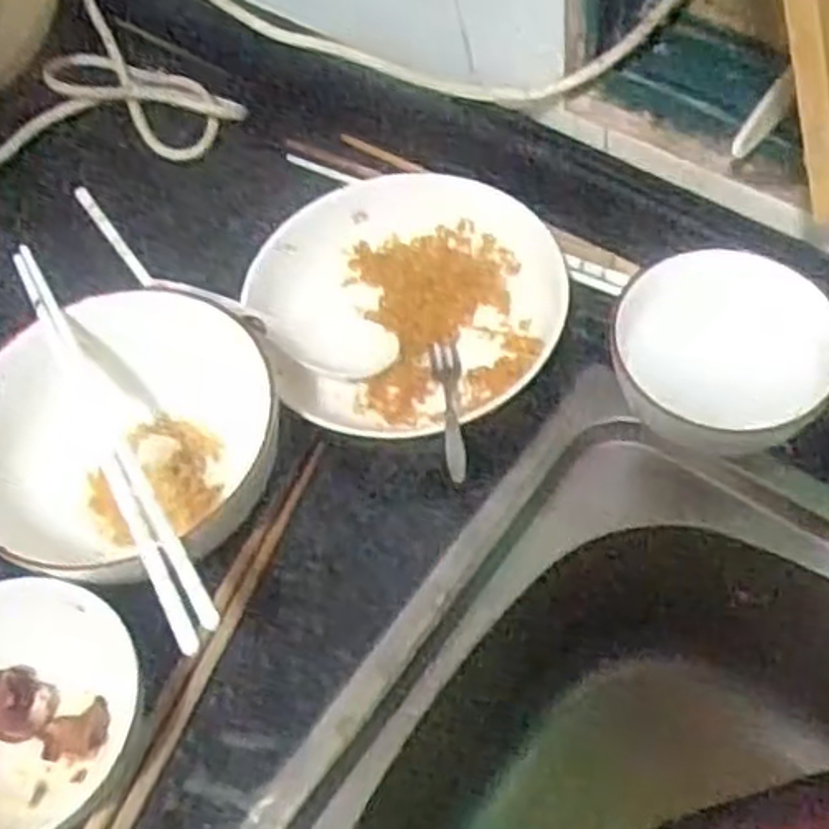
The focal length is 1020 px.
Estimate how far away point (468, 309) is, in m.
0.554
